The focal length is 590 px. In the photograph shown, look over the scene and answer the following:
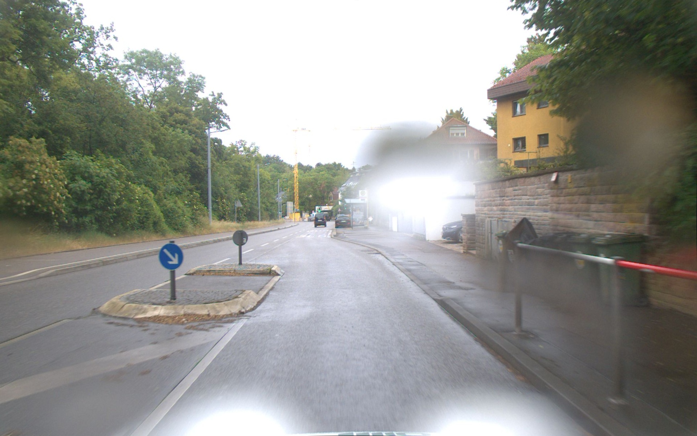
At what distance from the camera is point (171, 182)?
48.4 m

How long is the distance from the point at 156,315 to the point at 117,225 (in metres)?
22.6

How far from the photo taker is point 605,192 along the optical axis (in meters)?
10.7

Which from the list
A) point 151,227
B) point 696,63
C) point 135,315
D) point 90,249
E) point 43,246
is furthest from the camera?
point 151,227

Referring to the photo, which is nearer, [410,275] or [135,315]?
[135,315]

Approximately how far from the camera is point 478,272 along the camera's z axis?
48.7 feet

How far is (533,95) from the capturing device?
11952 mm

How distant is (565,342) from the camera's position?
6.46 meters

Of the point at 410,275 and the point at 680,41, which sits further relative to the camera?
the point at 410,275

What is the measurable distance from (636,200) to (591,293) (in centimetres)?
163

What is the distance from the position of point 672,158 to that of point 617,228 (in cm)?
257

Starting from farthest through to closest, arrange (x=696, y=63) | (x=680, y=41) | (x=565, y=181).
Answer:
(x=565, y=181) > (x=696, y=63) > (x=680, y=41)

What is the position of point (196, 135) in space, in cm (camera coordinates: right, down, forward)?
(-1624, -772, 6036)

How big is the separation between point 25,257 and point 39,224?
6893 mm

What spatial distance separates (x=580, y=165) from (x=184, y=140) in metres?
48.0

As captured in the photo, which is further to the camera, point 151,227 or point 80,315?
point 151,227

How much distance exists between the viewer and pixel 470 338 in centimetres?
724

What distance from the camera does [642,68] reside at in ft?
29.3

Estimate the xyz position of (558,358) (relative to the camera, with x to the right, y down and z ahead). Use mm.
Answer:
(1995, 1341, 5721)

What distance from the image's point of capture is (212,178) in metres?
61.8

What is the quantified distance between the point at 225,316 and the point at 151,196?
92.5 ft

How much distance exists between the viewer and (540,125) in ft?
136

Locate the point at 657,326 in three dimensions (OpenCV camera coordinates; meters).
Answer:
(3.81, 1.33, 7.34)
